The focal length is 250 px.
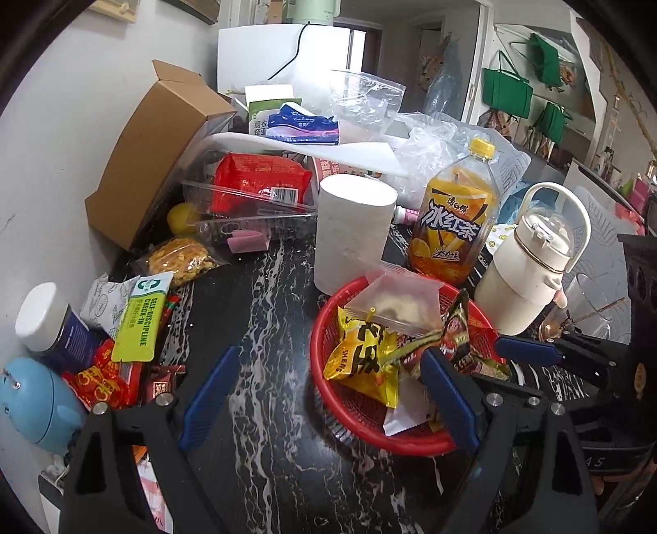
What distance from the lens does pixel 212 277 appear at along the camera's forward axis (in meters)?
0.306

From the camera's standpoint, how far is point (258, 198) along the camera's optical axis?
0.311 meters

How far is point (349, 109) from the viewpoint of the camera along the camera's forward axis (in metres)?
0.467

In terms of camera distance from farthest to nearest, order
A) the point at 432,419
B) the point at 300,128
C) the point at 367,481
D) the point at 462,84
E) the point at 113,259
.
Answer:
the point at 462,84, the point at 300,128, the point at 113,259, the point at 432,419, the point at 367,481

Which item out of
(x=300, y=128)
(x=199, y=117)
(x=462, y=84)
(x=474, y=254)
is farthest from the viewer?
(x=462, y=84)

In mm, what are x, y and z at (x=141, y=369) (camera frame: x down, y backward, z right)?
(86, -179, -175)

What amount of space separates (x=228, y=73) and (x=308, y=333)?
2.845 ft

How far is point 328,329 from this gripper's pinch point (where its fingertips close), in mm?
78

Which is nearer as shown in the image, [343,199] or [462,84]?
[343,199]

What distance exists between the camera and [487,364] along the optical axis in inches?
5.86

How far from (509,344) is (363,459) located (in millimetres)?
151

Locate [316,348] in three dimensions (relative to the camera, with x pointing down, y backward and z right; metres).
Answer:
(0.053, -0.186, -0.008)

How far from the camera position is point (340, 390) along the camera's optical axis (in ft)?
0.661

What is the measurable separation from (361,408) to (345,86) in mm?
581

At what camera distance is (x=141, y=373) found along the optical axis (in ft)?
0.588

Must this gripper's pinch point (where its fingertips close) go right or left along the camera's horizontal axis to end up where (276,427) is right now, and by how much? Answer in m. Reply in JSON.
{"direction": "left", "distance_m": 0.044}

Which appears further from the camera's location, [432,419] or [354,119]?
[354,119]

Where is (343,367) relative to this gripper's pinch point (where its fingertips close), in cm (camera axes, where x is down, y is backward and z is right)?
(3.0, -4.5, 1.2)

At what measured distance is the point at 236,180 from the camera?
33.3 centimetres

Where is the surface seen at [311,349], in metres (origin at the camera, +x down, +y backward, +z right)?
(0.054, -0.185, -0.012)

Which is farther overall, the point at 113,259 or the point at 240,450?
the point at 113,259

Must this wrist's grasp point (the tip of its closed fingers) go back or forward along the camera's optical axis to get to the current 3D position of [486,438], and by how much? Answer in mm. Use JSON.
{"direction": "back", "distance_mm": 79}

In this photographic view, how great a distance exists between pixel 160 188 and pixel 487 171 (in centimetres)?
40.2

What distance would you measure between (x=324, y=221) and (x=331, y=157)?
11.1 cm

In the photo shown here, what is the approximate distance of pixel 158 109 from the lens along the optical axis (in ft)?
0.617

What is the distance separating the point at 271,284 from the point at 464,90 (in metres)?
2.024

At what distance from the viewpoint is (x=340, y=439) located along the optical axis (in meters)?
0.184
